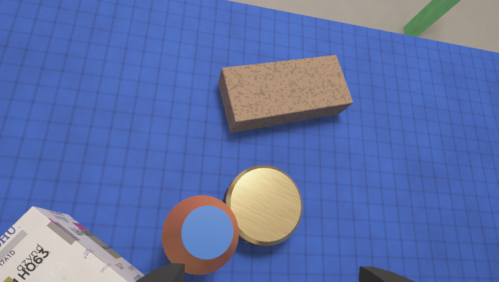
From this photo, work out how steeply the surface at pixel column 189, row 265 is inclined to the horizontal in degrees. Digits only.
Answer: 66
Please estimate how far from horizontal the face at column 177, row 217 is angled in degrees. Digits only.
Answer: 66
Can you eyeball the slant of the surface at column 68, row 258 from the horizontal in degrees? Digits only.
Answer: 0
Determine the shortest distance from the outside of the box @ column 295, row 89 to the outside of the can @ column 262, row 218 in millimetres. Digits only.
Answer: 51
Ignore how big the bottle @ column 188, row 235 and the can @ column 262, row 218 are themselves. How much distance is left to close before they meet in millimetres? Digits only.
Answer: 9
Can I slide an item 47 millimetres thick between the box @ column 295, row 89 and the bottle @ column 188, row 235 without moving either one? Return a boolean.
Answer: true
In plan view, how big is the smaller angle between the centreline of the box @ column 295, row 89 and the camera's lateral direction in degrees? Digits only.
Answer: 14
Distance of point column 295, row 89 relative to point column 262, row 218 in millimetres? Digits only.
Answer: 158
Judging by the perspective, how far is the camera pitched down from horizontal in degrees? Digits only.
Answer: 69
